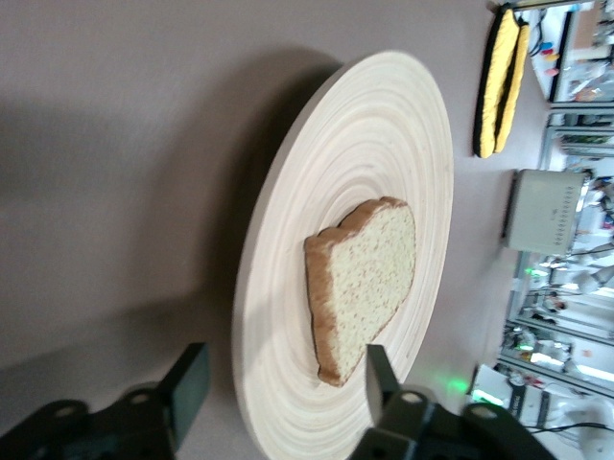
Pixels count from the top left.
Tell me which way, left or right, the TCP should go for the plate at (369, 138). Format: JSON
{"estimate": "right"}

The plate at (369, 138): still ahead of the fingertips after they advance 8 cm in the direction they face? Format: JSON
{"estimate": true}

